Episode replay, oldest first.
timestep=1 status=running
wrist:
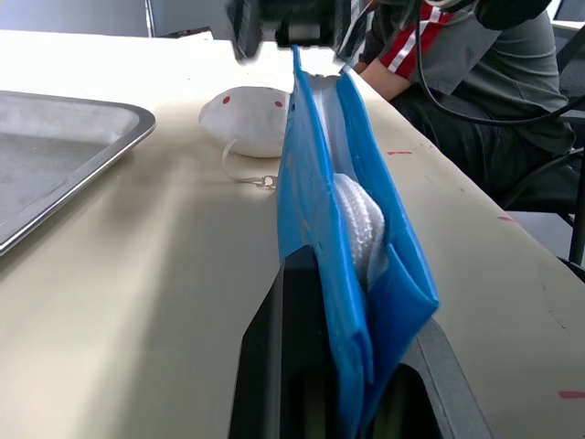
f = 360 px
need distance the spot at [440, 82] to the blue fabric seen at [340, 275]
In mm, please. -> 871 mm
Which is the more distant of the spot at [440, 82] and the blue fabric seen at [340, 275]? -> the spot at [440, 82]
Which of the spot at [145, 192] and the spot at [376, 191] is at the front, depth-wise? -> the spot at [376, 191]
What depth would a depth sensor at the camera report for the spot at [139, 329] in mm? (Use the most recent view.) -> 134 mm
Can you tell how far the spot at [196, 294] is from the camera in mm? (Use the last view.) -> 149 mm
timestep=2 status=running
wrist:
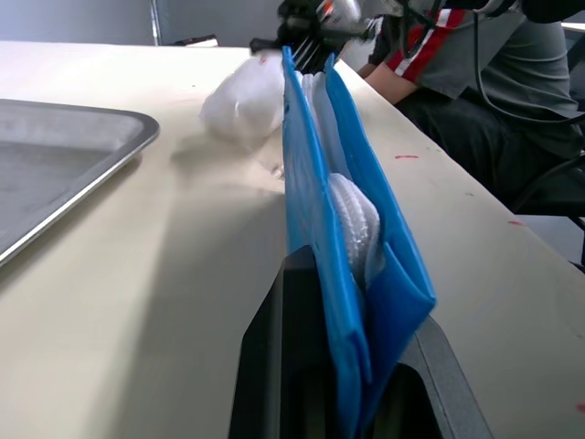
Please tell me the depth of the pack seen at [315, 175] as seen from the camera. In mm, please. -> 88 mm
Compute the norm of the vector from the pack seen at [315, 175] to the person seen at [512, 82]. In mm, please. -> 957 mm
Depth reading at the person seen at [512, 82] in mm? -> 837 mm
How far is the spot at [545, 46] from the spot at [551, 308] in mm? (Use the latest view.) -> 906 mm
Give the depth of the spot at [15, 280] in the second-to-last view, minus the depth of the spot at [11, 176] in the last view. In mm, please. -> -87 mm
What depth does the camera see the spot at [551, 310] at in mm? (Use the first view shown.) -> 153 mm
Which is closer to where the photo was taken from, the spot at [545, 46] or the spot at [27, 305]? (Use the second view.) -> the spot at [27, 305]
